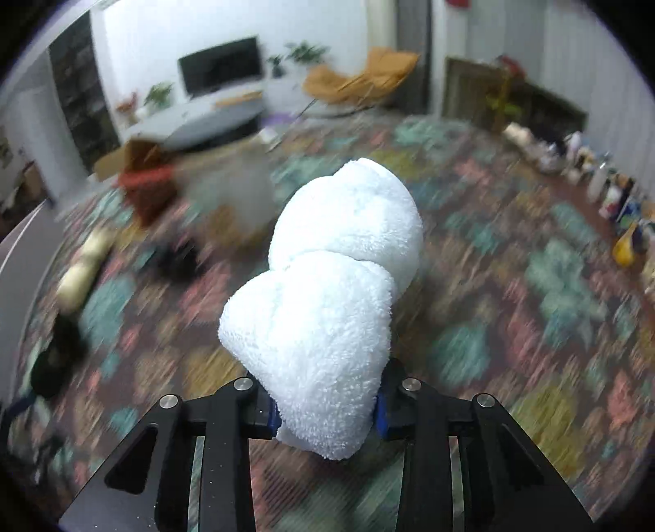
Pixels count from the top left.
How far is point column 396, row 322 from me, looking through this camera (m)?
0.172 m.
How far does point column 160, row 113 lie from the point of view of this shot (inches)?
73.6 in or so.
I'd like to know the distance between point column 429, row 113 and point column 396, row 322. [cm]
Roughly 247.3 cm.
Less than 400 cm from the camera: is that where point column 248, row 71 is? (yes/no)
yes
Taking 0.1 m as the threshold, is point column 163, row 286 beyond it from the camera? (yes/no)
yes
